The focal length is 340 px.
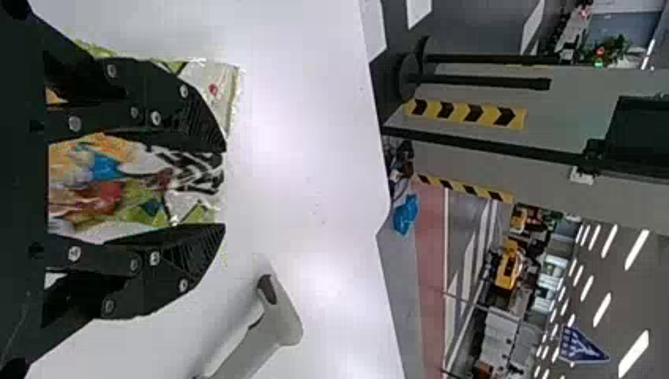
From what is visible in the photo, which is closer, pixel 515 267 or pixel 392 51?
pixel 392 51

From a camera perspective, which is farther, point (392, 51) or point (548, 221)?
point (548, 221)

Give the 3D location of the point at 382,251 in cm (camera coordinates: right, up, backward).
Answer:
(39.6, -52.9, -283.2)

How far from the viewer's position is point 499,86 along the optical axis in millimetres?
2050

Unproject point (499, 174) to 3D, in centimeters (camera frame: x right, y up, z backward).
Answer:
(113.1, 9.2, -234.2)

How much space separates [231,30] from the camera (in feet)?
1.129

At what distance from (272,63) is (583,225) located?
9797 millimetres

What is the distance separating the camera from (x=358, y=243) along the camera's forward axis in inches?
27.45

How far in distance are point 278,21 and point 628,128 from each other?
4.680ft

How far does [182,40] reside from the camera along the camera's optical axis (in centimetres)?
30.6

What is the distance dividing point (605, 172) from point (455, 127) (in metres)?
1.138

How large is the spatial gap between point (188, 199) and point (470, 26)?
374.8 cm

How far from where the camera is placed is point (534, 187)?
2.245 meters

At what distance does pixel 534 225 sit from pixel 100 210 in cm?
964.3

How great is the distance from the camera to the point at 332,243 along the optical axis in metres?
0.605

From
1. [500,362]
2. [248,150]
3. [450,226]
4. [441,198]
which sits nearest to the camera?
[248,150]

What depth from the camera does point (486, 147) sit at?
1473 mm

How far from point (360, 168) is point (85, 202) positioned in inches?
17.45

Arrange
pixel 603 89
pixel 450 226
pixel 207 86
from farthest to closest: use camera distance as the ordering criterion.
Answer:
pixel 450 226 > pixel 603 89 > pixel 207 86

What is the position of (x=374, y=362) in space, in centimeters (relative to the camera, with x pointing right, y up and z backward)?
(12.3, -53.6, -104.6)

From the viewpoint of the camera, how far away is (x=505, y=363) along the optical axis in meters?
6.053

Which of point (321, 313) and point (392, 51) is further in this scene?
point (392, 51)

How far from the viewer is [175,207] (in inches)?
12.39
